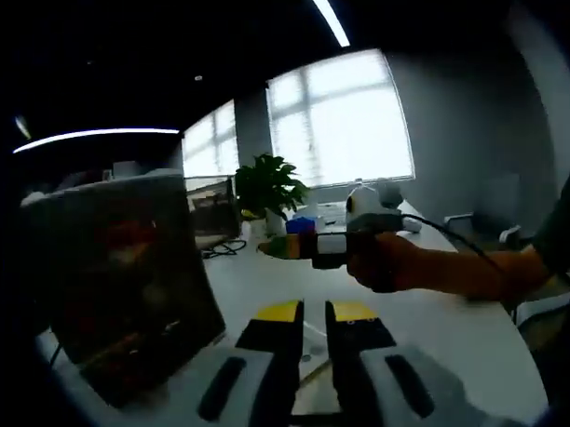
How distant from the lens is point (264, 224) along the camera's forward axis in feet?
2.569

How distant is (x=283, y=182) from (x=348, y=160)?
1.572m

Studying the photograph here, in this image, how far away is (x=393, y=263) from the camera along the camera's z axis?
0.195 meters

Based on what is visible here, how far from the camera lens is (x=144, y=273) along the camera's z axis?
6.27 inches

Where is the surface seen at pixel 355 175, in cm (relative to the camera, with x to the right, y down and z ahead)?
(80.7, -44.8, 214.5)

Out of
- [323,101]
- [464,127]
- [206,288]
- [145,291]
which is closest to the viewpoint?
[145,291]

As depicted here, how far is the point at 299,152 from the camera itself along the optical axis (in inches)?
95.67

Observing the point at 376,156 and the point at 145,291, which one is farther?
the point at 376,156

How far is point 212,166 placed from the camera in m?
3.266

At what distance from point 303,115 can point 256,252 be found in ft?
7.178

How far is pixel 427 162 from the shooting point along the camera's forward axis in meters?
1.649

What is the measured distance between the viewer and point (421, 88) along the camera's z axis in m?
1.474

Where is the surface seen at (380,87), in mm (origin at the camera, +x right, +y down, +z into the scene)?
(1062, -1492, 1753)

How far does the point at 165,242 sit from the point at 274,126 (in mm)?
2659

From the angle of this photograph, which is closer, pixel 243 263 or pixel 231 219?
pixel 231 219

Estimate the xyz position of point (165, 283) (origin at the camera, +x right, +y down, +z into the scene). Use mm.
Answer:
(-135, 74, 178)

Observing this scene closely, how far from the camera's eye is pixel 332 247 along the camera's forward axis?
196 millimetres

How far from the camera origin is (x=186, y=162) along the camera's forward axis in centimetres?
369.4

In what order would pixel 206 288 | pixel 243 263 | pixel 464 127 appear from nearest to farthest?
pixel 206 288, pixel 243 263, pixel 464 127

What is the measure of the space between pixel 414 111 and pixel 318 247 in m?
2.278

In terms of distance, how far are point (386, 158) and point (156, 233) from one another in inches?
88.49

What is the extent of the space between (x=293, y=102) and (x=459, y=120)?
2.085 meters

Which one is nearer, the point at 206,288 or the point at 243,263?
the point at 206,288
